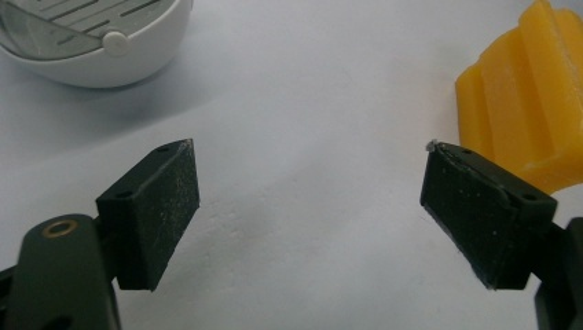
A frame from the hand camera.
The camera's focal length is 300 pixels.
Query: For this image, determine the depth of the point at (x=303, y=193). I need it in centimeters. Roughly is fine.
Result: About 16 centimeters.
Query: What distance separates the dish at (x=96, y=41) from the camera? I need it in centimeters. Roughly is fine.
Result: About 12 centimeters.
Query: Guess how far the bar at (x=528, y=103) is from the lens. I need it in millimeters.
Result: About 156 millimeters.
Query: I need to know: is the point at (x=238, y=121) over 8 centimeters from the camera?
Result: Yes.
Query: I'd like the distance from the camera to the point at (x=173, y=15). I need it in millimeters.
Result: About 135 millimeters.
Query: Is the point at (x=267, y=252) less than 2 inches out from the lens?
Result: No.
